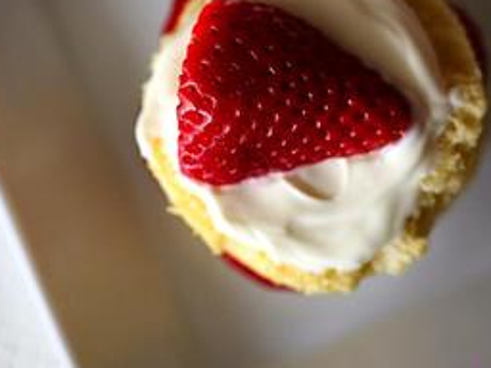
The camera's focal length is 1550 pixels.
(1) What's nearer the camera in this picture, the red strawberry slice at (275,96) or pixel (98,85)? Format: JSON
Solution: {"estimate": "red strawberry slice at (275,96)"}
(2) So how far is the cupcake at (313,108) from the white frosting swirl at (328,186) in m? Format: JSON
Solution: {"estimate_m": 0.02}
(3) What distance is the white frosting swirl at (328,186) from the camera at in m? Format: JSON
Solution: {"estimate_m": 0.26}
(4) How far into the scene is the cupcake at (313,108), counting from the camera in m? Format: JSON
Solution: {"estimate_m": 0.24}
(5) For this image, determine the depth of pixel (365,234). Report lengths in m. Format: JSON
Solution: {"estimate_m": 0.26}
